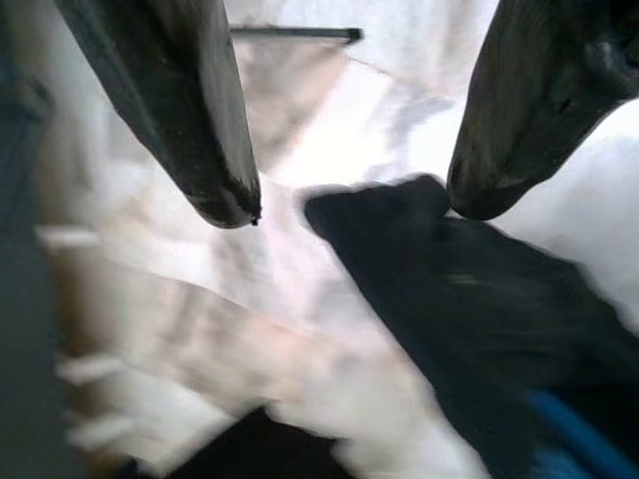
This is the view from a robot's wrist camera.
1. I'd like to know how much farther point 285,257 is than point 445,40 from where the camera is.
18.3 centimeters
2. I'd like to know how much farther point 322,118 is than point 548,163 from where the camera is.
87.4 centimeters
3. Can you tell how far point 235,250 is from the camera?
107.5 centimeters
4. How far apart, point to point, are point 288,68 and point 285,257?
43.3 centimeters
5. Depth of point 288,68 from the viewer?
98.2 centimeters
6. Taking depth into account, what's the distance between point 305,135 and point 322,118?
5.5 centimeters
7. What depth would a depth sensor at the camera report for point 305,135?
96.9 centimeters
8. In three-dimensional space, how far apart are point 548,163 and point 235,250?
103.4 centimeters
